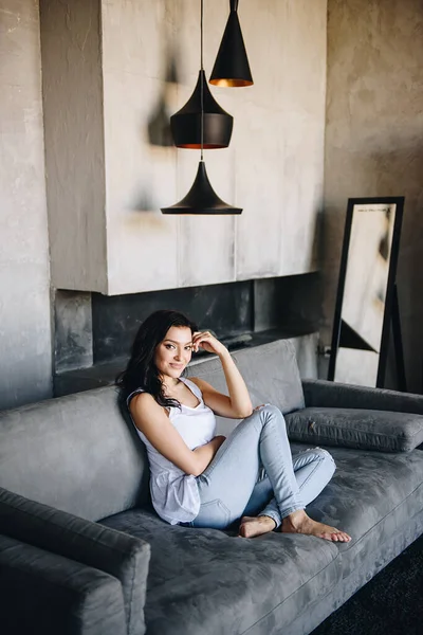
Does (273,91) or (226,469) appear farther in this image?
(273,91)

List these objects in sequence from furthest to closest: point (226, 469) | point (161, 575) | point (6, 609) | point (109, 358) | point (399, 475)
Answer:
point (109, 358) → point (399, 475) → point (226, 469) → point (161, 575) → point (6, 609)

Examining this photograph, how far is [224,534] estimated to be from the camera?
2195 millimetres

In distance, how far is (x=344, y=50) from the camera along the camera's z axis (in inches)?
193

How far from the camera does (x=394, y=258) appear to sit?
4.42m

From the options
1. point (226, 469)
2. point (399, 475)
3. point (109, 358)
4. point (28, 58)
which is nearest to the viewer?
point (226, 469)

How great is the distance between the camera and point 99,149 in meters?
3.34

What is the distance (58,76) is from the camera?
11.2 feet

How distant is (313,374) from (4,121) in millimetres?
2896

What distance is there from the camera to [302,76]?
4.77m

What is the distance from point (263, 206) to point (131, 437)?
8.09ft

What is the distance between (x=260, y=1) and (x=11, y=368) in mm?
2691

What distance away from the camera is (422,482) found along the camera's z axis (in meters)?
2.83

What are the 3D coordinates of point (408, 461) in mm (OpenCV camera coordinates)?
(796, 582, 2852)

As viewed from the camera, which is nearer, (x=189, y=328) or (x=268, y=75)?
(x=189, y=328)

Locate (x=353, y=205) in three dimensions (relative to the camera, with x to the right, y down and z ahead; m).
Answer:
(0.94, -0.74, 4.68)

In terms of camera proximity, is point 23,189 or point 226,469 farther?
point 23,189

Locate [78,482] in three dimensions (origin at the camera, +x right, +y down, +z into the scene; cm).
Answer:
(-41, 51, 219)

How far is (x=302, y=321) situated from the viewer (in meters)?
5.38

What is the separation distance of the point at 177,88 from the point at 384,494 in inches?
91.8

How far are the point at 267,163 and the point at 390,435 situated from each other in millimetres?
2166

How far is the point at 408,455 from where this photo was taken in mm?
2928

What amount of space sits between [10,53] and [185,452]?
215 centimetres
